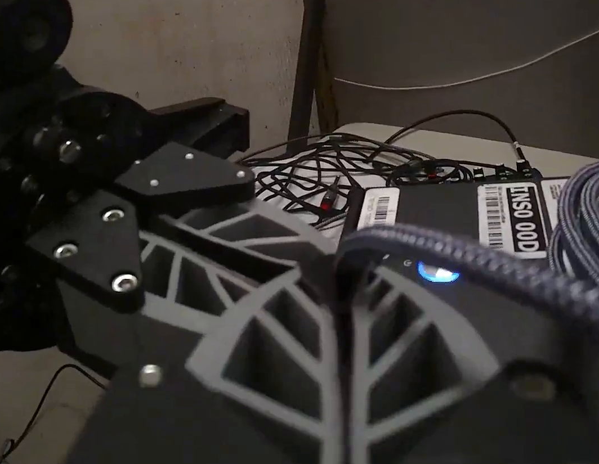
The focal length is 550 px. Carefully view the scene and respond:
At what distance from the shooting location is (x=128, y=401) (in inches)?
3.21

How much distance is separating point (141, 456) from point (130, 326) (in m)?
0.057

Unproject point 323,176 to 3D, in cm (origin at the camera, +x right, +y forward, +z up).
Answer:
(2.9, 68.6, 6.6)

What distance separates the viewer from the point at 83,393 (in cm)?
111.7

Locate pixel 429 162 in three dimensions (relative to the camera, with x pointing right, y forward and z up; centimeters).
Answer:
(16.4, 68.2, 8.3)

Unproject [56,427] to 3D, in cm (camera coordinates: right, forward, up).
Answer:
(-45.3, 105.8, -37.2)

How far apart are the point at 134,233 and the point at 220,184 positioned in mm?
27

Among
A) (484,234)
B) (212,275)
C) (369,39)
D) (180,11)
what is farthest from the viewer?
(369,39)

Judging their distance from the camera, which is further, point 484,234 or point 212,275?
point 484,234

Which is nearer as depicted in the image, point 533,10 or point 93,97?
point 93,97

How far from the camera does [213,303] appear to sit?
0.133 meters

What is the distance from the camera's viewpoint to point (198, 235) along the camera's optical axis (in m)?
0.144

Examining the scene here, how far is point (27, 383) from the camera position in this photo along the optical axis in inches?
45.93

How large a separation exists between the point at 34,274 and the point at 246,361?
0.076 metres

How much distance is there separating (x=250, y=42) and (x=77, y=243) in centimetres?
82.3

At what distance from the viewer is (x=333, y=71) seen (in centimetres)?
105.9

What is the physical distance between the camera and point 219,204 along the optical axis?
15.1 cm

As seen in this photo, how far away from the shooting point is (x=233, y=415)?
0.262 ft

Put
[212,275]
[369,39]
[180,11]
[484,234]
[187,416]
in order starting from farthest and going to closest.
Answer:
[369,39] > [180,11] > [484,234] > [212,275] > [187,416]

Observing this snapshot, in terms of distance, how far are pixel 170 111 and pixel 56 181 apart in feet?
0.158

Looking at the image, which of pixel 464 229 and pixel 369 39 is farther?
pixel 369 39

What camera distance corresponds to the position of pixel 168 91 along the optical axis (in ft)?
3.207
